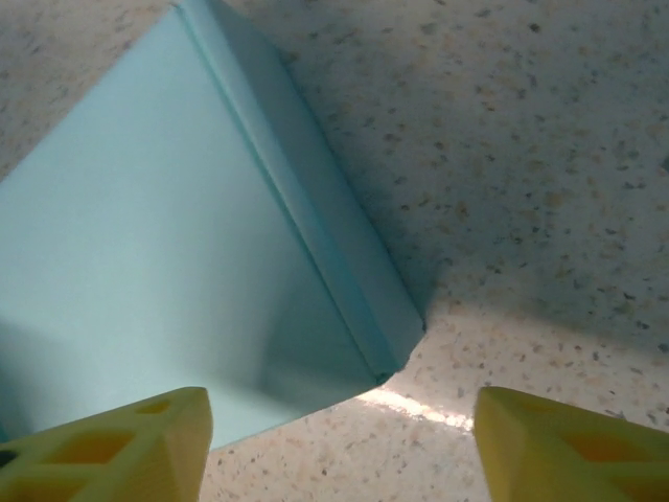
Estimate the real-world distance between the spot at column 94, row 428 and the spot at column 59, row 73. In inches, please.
About 6.2in, straight-line.

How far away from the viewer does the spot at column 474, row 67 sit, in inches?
Close to 4.4in.

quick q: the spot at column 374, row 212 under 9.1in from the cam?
Yes.

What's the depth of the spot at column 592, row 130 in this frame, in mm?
105mm or so.

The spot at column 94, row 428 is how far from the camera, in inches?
The camera is 2.8in from the spot at column 94, row 428.

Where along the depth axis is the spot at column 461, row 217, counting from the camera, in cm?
12.0cm from the camera.

